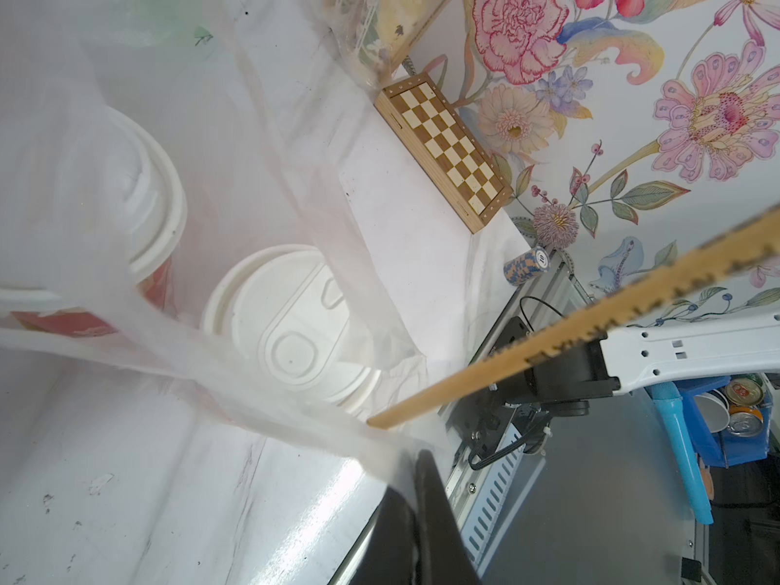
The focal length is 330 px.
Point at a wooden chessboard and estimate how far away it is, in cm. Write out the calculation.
Pixel: (419, 114)
Edge pixels: (396, 83), (495, 213)
Size in pixels = √((495 - 396)² + (213 - 83)²) = 163 px
Actual size ≈ 23.9 cm
Distance from the camera = focal length × actual size / size in pixels = 330 × 23.9 / 163 = 48.4 cm
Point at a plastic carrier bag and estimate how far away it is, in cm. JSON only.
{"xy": [133, 173], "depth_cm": 14.0}
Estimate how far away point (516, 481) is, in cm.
42.0
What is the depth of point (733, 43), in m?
0.394
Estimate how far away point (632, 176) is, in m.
0.521
